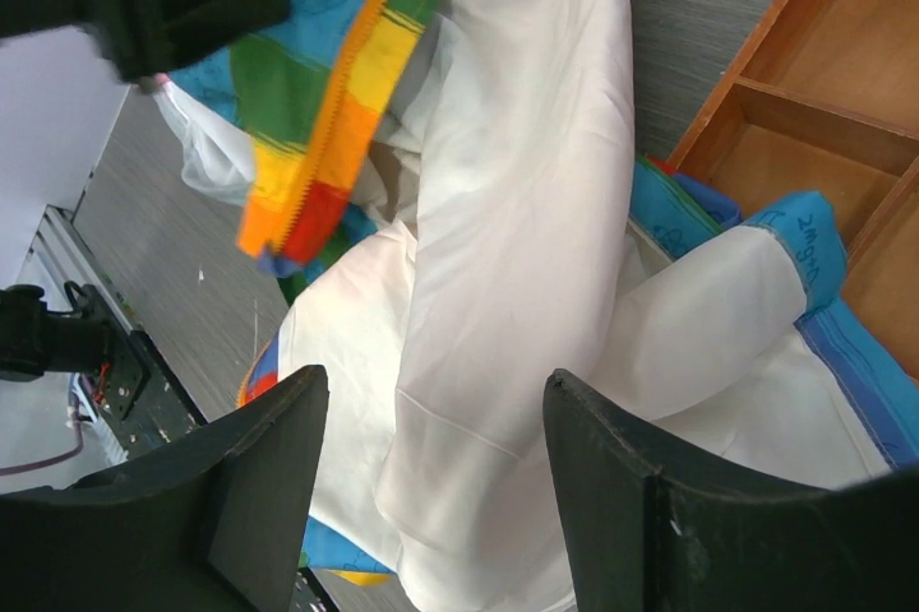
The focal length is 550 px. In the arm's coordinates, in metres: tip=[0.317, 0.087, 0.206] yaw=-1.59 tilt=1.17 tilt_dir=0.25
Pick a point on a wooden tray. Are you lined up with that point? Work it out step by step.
Wooden tray: pixel (845, 114)
Spot straight below the gripper: (482, 387)
Error right in the picture ≈ 0.119 m
Error up in the picture ≈ 0.119 m
Picture right, in the arm's axes = (cos(yaw), sin(yaw)) = (cos(-1.59), sin(-1.59)) = (-0.019, -1.000)
Picture up, in the arm's axes = (-sin(yaw), cos(yaw)) = (1.000, -0.019)
Move = error right × picture right + error up × picture up = 0.119 × (-0.019, -1.000) + 0.119 × (1.000, -0.019) = (0.117, -0.121) m
New position = tip + move = (0.317, 0.087) + (0.117, -0.121) = (0.434, -0.034) m
Distance to move = √(0.117² + (-0.121)²) = 0.168 m
Lined up (within 0.02 m)? 0.168 ≥ 0.02, so no
